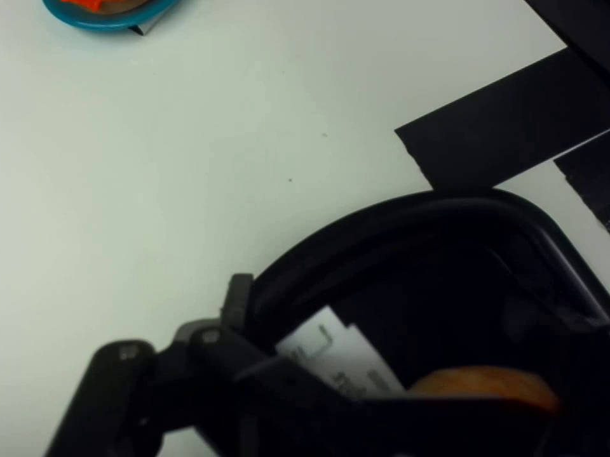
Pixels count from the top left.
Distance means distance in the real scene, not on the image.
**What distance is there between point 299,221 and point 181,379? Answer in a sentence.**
From point 299,221 to point 181,379 it is 131 millimetres.

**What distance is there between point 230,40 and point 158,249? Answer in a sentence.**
From point 230,40 to point 158,249 it is 129 millimetres.

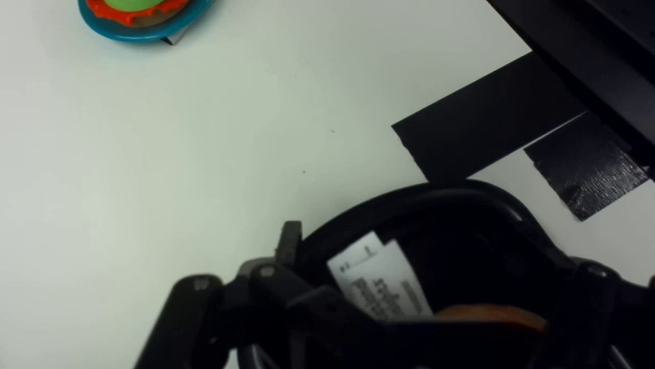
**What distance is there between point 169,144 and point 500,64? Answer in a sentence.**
From point 169,144 to point 500,64 it is 216 millimetres.

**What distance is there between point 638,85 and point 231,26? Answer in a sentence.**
From point 638,85 to point 231,26 it is 303 millimetres.

